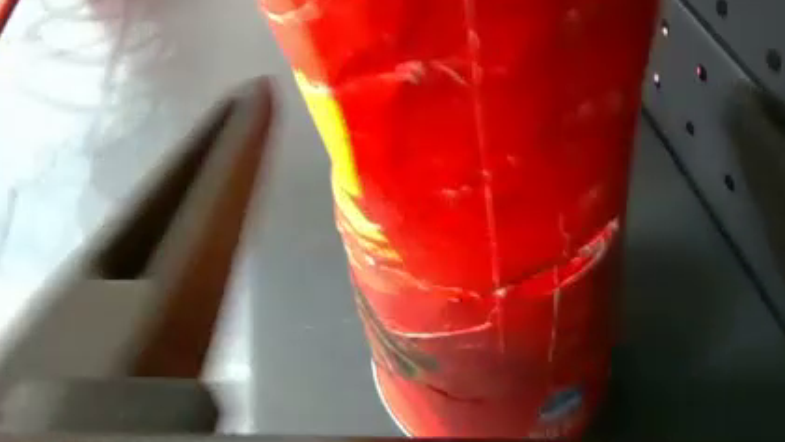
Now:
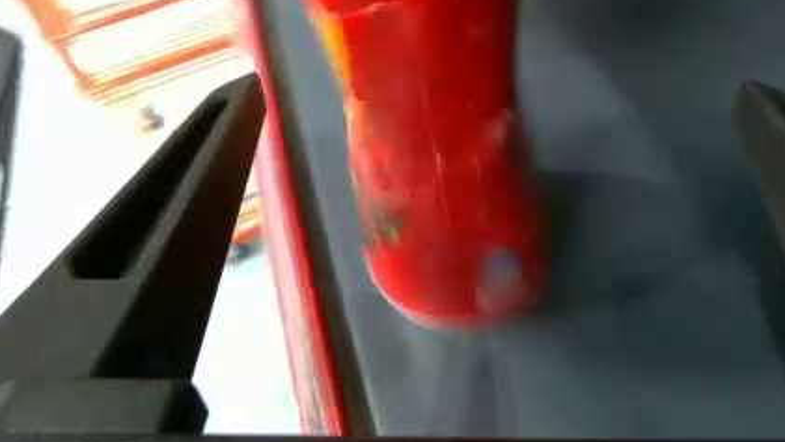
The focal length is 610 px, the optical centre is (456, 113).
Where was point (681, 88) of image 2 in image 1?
hidden
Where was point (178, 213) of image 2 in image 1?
on the gripper
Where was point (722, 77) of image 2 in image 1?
hidden
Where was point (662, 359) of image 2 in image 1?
out of view
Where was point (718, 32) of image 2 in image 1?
hidden
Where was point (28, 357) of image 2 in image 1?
on the gripper
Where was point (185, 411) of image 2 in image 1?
on the gripper
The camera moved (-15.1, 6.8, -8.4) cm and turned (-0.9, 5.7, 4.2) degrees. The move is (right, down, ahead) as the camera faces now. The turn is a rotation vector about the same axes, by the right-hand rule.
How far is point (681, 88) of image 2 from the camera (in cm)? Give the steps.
In image 1: hidden, so can't triangulate
Depth ~ 29.0 cm
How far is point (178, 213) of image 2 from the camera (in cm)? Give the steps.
In image 1: it moves with the camera, so can't triangulate
Depth ~ 8.5 cm
